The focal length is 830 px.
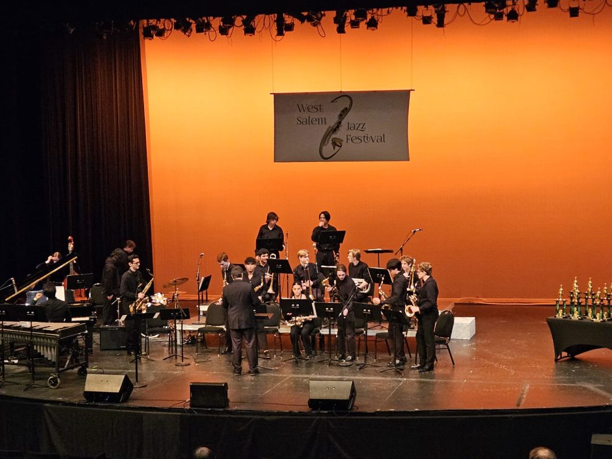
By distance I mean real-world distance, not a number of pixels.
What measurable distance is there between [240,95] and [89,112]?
3.08m

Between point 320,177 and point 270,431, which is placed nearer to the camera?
point 270,431

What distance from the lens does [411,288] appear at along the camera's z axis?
1112 cm

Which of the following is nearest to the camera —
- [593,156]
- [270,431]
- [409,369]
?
[270,431]

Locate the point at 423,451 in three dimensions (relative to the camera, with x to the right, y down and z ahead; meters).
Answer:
(1.25, 2.36, 8.75)

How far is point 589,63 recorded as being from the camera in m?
15.0

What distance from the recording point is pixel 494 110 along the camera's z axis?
50.9ft

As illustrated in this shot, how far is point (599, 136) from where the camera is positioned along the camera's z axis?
15.1 meters

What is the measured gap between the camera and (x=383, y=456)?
883 centimetres

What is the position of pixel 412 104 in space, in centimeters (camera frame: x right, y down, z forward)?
(203, -239, 1586)

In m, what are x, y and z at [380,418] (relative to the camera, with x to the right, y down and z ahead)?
(0.79, 2.02, 8.81)

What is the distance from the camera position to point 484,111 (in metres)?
15.6

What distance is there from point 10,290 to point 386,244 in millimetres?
7139

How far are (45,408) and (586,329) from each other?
6.75 m

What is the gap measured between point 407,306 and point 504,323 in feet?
12.0

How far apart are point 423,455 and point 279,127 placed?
8180mm

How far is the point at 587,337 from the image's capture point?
1061 cm

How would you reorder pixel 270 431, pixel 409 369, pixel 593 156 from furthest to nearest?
pixel 593 156 > pixel 409 369 > pixel 270 431

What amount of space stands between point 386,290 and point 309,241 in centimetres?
212

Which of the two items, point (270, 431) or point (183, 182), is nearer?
point (270, 431)

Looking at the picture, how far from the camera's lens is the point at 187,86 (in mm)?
16895

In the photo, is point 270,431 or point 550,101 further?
point 550,101

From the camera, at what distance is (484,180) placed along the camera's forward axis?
1567cm
